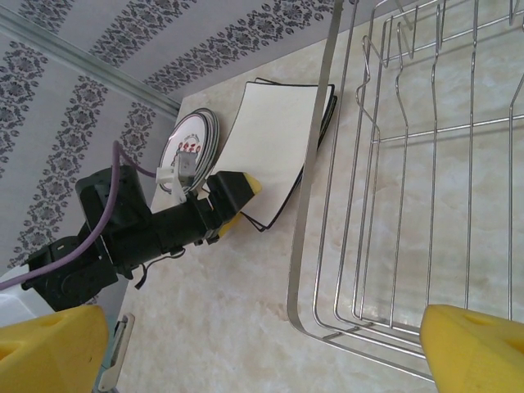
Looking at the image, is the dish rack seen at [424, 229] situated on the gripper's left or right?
right
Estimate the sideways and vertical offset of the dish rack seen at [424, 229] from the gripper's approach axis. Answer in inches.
7 in right; 4 in down
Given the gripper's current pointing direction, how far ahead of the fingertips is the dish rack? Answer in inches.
8 in
